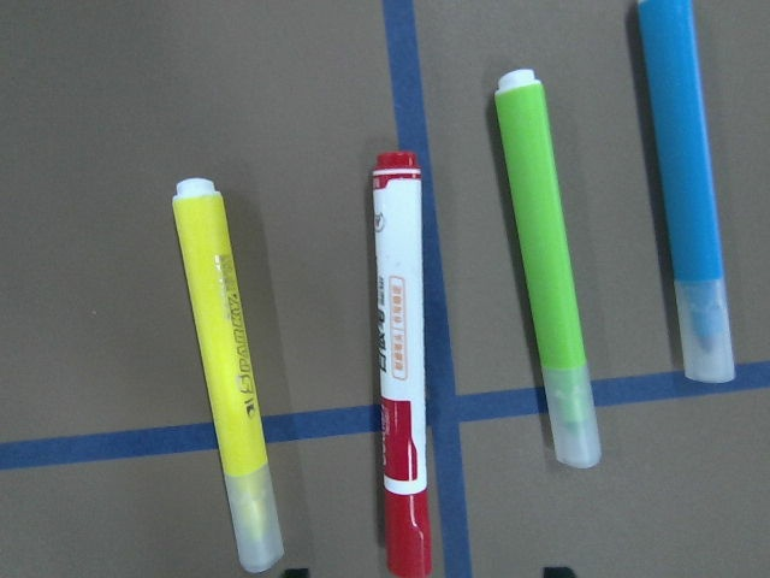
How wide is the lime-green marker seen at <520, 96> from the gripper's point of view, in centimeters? about 1.4cm
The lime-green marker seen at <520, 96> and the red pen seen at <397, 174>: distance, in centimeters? about 4.5cm
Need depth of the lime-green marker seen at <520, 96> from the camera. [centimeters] about 17.3cm
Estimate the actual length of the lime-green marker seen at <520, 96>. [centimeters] about 13.3cm
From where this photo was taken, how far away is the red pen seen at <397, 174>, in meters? about 0.175m
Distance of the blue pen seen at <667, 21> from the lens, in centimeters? about 17.2cm
